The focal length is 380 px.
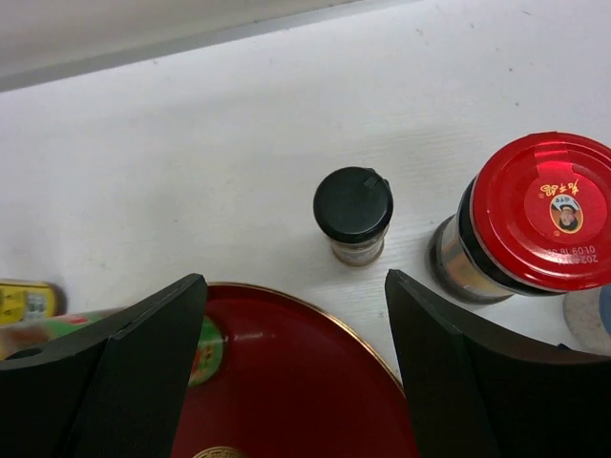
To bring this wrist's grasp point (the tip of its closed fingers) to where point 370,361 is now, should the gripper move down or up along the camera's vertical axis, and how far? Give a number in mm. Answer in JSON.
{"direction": "down", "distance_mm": 68}

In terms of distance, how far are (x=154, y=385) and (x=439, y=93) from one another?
305 millimetres

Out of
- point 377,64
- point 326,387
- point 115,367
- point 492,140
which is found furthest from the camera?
point 377,64

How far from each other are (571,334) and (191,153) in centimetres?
32.7

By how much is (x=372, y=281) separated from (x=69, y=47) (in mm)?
387

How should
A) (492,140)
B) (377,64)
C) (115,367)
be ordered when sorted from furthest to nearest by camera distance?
(377,64) → (492,140) → (115,367)

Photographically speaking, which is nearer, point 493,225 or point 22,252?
point 493,225

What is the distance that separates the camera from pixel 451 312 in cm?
9.7

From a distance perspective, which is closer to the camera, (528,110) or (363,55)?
(528,110)

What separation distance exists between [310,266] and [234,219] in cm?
7.5

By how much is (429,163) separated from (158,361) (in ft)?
0.841

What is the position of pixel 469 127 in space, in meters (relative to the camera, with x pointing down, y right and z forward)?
(-0.085, 0.131, 0.301)

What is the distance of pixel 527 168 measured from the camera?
0.153m

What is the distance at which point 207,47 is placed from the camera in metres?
0.359

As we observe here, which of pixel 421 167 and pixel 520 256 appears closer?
pixel 520 256

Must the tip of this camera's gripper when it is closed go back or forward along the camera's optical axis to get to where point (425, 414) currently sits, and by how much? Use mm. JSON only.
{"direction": "back", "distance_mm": 48}

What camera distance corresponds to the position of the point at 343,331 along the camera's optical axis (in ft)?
0.835

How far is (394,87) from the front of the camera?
1.048 ft

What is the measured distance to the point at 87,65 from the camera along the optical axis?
38.2 centimetres

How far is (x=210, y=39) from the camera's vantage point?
1.192ft

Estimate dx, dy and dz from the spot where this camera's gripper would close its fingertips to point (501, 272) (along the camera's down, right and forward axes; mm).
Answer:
(-2, 87, 8)

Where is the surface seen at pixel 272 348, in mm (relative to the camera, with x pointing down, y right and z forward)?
(87, -26, 279)

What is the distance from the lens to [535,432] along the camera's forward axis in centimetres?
5.6

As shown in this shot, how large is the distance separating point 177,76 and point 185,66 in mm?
13

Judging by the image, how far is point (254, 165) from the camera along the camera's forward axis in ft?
1.053

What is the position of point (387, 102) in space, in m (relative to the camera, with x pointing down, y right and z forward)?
(-0.110, 0.068, 0.317)

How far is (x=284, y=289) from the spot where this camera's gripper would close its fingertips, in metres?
0.146
